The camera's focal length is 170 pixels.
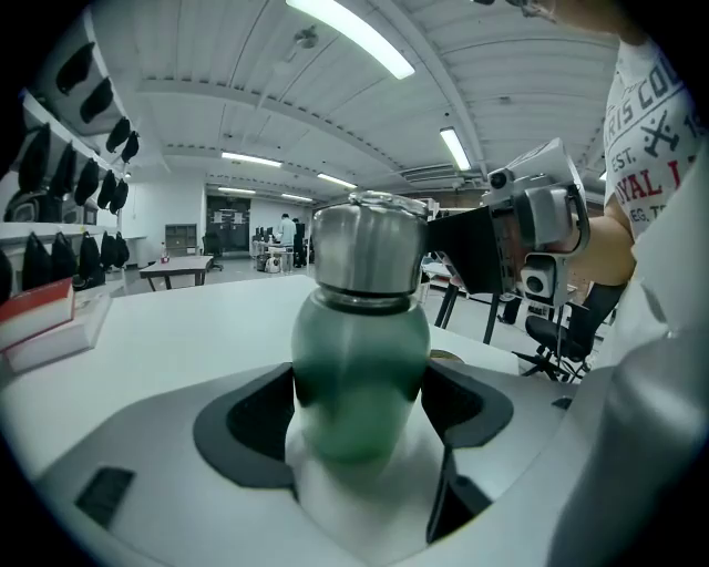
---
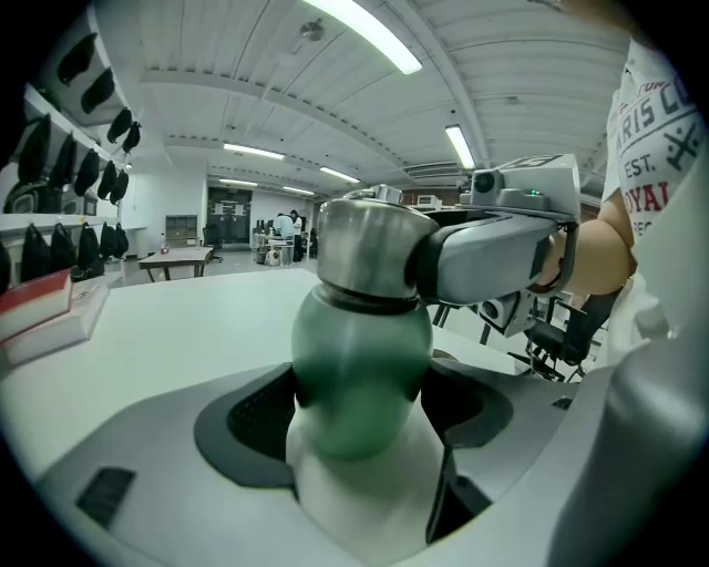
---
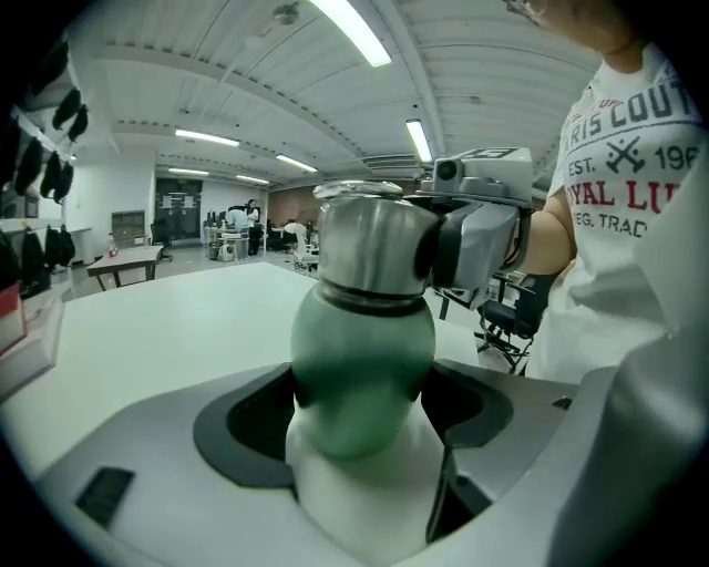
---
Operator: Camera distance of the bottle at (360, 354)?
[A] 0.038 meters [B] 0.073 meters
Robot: B
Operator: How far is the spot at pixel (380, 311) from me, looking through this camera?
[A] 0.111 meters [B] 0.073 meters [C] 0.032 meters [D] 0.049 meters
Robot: B
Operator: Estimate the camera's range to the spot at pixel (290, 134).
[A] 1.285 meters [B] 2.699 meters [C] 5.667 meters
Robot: B
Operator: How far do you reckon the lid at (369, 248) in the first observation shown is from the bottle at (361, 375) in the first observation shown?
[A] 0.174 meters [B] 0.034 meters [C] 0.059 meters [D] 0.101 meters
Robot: C
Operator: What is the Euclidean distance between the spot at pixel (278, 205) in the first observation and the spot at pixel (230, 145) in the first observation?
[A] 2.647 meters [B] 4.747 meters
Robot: A
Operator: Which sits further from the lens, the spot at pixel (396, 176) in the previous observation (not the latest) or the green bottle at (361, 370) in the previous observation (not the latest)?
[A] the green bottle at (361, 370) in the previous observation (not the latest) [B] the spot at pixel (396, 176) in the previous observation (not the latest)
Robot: B
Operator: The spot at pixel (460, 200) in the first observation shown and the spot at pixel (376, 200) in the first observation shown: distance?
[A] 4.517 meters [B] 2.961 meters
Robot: A
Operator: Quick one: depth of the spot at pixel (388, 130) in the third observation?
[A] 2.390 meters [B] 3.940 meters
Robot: A
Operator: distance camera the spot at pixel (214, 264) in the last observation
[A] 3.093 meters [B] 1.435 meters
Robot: A
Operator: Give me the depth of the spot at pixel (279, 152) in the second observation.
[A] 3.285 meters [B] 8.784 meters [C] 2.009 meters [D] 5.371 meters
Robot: A
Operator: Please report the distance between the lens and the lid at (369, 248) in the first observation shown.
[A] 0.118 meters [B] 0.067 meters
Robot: B
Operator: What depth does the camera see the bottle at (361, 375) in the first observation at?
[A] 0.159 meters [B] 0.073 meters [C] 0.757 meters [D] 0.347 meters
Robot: B
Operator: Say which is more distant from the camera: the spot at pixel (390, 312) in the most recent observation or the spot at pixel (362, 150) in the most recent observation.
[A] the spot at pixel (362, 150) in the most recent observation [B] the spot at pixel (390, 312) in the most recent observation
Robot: A
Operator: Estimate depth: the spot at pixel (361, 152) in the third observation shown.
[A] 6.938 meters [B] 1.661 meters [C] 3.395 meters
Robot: C
